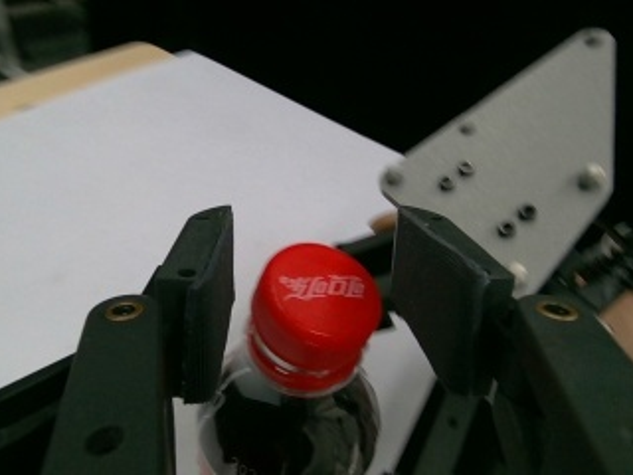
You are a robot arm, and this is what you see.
1. If I'm looking through this camera, how far away is the cap at 315,297?
approx. 10.7 cm
2. please estimate depth for the spot at 70,256
approx. 33.5 cm
3. What's the straight distance from the spot at 315,323 over to the cap at 315,297?
approx. 0.7 cm
